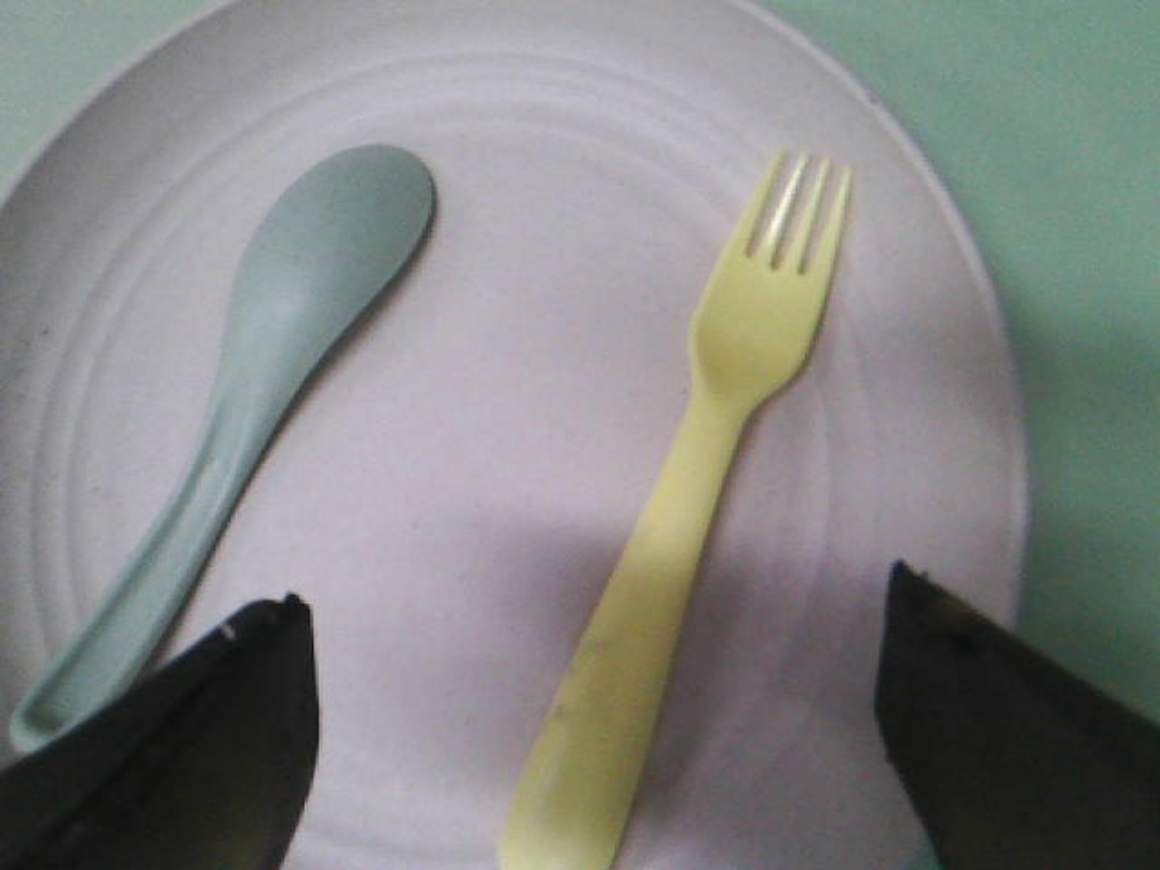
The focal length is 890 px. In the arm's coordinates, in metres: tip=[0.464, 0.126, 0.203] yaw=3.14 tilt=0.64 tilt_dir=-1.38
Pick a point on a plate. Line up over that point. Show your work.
Plate: pixel (444, 497)
Going straight down, the gripper lands at: (642, 657)
Gap right in the image ≈ -0.043 m
Gap up in the image ≈ 0.035 m
Image right, in the arm's axes = (cos(yaw), sin(yaw)) = (cos(3.14), sin(3.14)) = (-1.000, 0.002)
Image up, in the arm's axes = (-sin(yaw), cos(yaw)) = (-0.002, -1.000)
Move = gap right · image right + gap up · image up = -0.043 · (-1.000, 0.002) + 0.035 · (-0.002, -1.000) = (0.043, -0.035) m
New position = tip + move = (0.464, 0.126) + (0.043, -0.035) = (0.507, 0.091) m
Length of the move = √(0.043² + (-0.035)²) = 0.055 m
Lined up before the move (within 0.02 m)? 0.055 ≥ 0.02, so no
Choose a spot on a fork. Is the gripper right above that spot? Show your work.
Fork: pixel (763, 303)
Going straight down, the gripper lands at: (642, 657)
Gap right in the image ≈ 0.030 m
Gap up in the image ≈ 0.074 m
Image right, in the arm's axes = (cos(yaw), sin(yaw)) = (cos(3.14), sin(3.14)) = (-1.000, 0.002)
Image up, in the arm's axes = (-sin(yaw), cos(yaw)) = (-0.002, -1.000)
Move = gap right · image right + gap up · image up = 0.030 · (-1.000, 0.002) + 0.074 · (-0.002, -1.000) = (-0.030, -0.074) m
New position = tip + move = (0.464, 0.126) + (-0.030, -0.074) = (0.434, 0.052) m
Length of the move = √((-0.030)² + (-0.074)²) = 0.080 m
Lined up (within 0.02 m)? 0.080 ≥ 0.02, so no
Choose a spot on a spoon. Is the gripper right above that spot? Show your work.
Spoon: pixel (339, 234)
Going straight down, the gripper lands at: (642, 657)
Gap right in the image ≈ -0.063 m
Gap up in the image ≈ 0.092 m
Image right, in the arm's axes = (cos(yaw), sin(yaw)) = (cos(3.14), sin(3.14)) = (-1.000, 0.002)
Image up, in the arm's axes = (-sin(yaw), cos(yaw)) = (-0.002, -1.000)
Move = gap right · image right + gap up · image up = -0.063 · (-1.000, 0.002) + 0.092 · (-0.002, -1.000) = (0.063, -0.092) m
New position = tip + move = (0.464, 0.126) + (0.063, -0.092) = (0.527, 0.034) m
Length of the move = √(0.063² + (-0.092)²) = 0.112 m
Lined up (within 0.02 m)? 0.112 ≥ 0.02, so no
